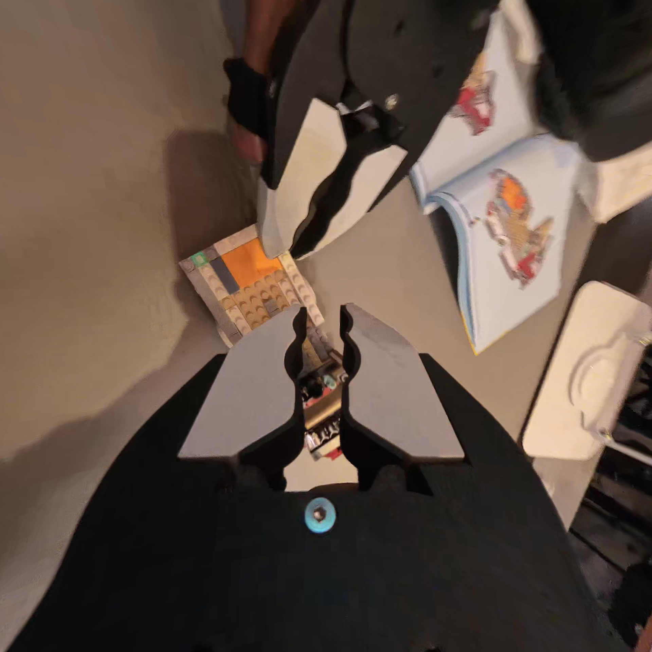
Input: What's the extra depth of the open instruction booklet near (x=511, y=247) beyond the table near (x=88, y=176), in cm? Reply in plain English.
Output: Compared with the table near (x=88, y=176), the open instruction booklet near (x=511, y=247) is farther from the lens by 7.8 cm.
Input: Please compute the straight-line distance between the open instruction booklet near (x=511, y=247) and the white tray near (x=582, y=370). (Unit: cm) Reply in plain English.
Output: The open instruction booklet near (x=511, y=247) and the white tray near (x=582, y=370) are 22.3 cm apart.
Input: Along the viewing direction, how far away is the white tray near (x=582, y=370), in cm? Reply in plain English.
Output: The estimated depth of the white tray near (x=582, y=370) from the camera is 34.4 cm.
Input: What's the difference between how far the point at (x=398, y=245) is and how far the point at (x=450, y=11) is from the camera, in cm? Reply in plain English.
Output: Compared with the point at (x=450, y=11), the point at (x=398, y=245) is farther from the lens by 14.2 cm.
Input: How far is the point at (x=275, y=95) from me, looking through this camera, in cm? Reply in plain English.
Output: Looking through the camera, the point at (x=275, y=95) is about 10.2 cm away.
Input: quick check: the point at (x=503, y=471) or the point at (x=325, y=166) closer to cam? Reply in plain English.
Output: Of the point at (x=503, y=471) and the point at (x=325, y=166), the camera is closer to the point at (x=503, y=471).
